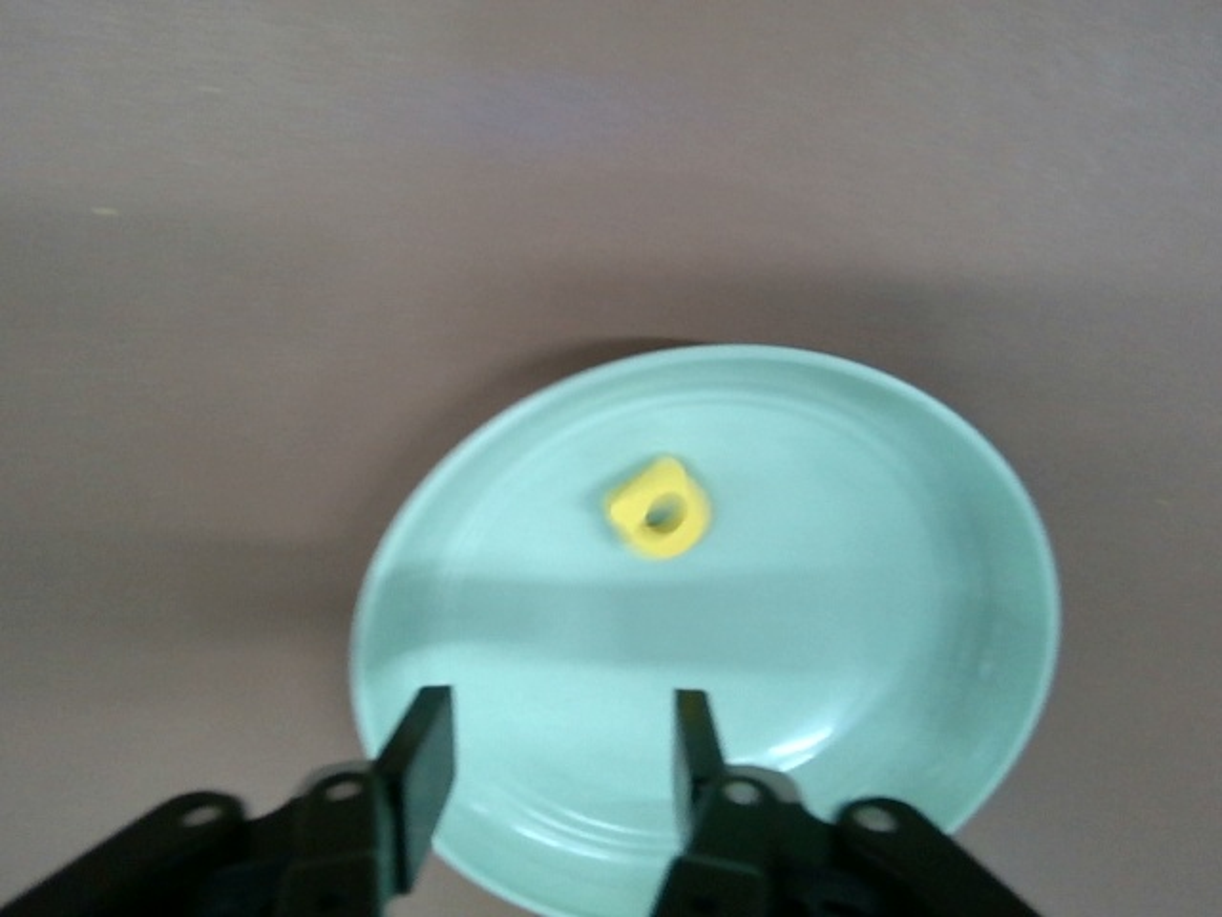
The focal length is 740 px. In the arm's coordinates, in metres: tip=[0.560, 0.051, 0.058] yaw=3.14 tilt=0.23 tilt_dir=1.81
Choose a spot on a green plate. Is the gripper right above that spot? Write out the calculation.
Green plate: at (860, 612)
Going straight down, the gripper lands at: (565, 597)
Gap right in the picture ≈ 0.091 m
Gap up in the picture ≈ -0.011 m
Picture right, in the arm's axes = (cos(yaw), sin(yaw)) = (cos(3.14), sin(3.14)) = (-1.000, 0.002)
Picture up, in the arm's axes = (-sin(yaw), cos(yaw)) = (-0.002, -1.000)
Move = gap right × picture right + gap up × picture up = 0.091 × (-1.000, 0.002) + (-0.011) × (-0.002, -1.000) = (-0.091, 0.011) m
Target = tip + move = (0.560, 0.051) + (-0.091, 0.011) = (0.469, 0.062) m
Length of the move = √((-0.091)² + 0.011²) = 0.092 m
Lined up (within 0.02 m)? 0.092 ≥ 0.02, so no
